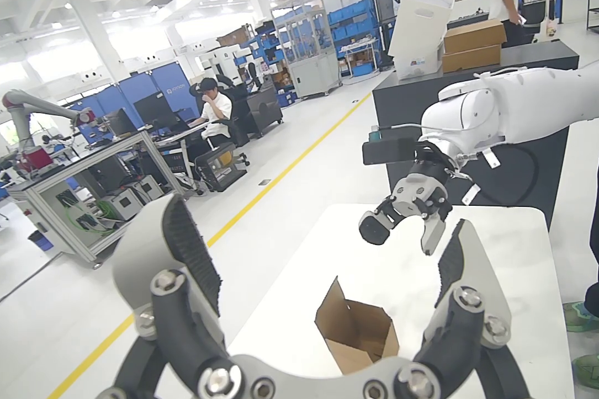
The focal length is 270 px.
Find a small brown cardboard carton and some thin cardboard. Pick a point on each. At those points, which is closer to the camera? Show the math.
Small brown cardboard carton: pixel (358, 332), depth ≈ 48.8 cm
Thin cardboard: pixel (488, 33), depth ≈ 93.0 cm
Depths: 48.8 < 93.0
Closer to the camera: small brown cardboard carton
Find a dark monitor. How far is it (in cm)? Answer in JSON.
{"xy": [120, 124], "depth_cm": 295.5}
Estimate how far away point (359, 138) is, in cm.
321.9
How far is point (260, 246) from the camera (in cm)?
199.6
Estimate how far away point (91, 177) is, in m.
2.766
